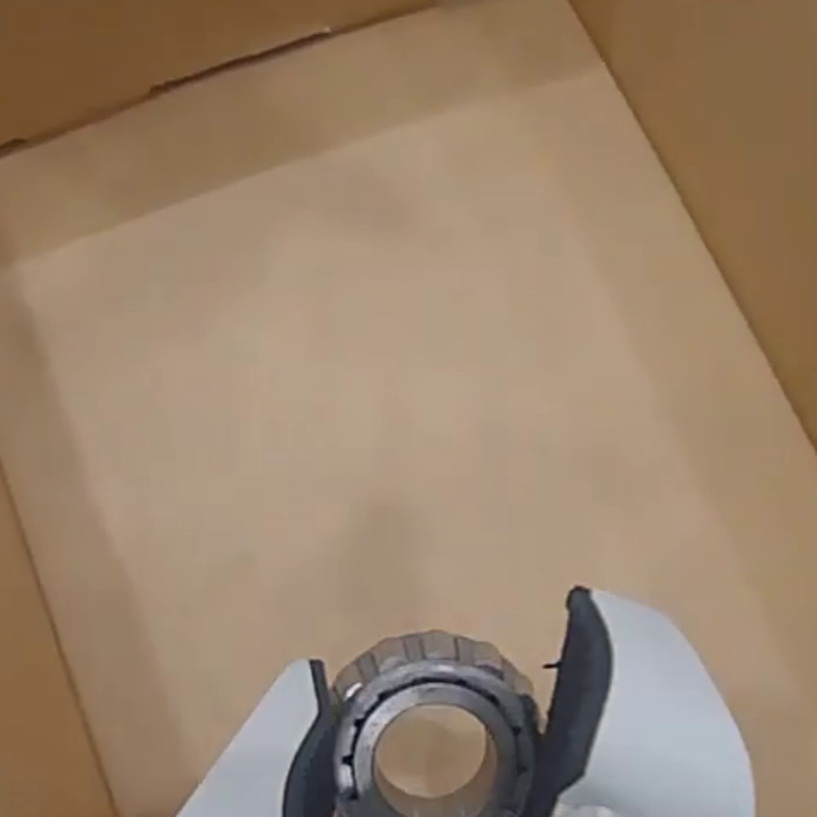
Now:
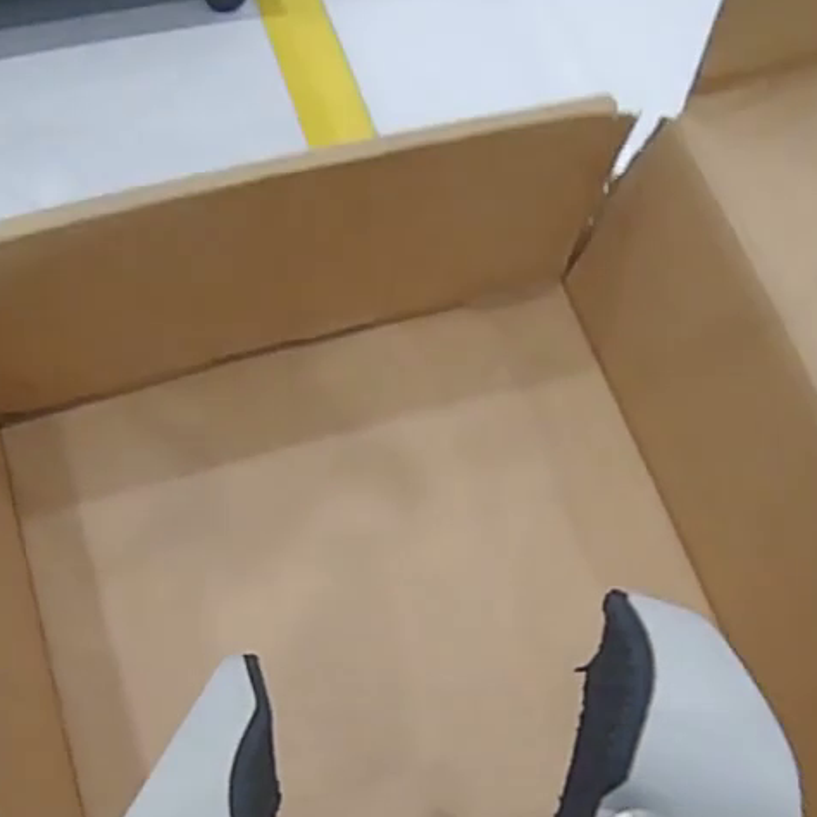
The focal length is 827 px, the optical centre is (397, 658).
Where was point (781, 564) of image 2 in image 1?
out of view
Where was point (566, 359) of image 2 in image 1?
[563, 56]
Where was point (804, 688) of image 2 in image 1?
out of view
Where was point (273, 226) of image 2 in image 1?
out of view
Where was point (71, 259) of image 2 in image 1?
out of view
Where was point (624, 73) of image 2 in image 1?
out of view
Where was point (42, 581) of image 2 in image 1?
out of view
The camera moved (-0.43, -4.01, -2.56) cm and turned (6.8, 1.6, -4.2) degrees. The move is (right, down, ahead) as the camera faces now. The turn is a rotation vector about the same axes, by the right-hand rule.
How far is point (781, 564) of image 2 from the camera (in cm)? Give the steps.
Match in image 1: out of view, so can't triangulate
Estimated depth ≈ 22.3 cm
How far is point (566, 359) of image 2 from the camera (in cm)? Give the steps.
Match in image 1: (563, 56)
Lens distortion: too large to triangulate
Estimated depth ≈ 27.4 cm
